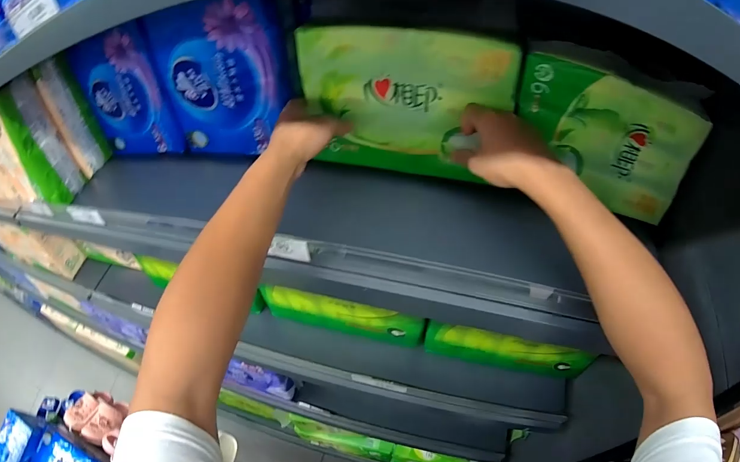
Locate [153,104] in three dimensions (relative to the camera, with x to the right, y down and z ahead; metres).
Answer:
(-0.359, -0.231, 0.522)

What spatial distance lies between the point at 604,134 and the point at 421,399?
0.531 m

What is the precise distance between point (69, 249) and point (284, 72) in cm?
90.3

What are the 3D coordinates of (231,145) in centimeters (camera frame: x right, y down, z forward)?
(-22.0, -14.5, 55.8)

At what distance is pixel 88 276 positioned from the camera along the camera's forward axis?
884 millimetres

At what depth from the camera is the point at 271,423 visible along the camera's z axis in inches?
51.83

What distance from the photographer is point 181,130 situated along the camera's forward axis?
55.4 centimetres

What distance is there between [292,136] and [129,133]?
0.469 metres

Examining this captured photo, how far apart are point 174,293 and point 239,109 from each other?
1.156ft

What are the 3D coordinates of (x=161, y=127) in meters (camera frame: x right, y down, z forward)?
(-0.359, -0.196, 0.557)

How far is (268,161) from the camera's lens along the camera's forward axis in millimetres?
323

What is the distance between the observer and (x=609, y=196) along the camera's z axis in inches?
16.95

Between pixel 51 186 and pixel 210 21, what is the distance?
1.396ft

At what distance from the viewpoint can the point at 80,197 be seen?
557 mm

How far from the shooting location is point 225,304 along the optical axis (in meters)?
0.252

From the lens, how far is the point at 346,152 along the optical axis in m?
0.495

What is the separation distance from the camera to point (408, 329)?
65.6 cm
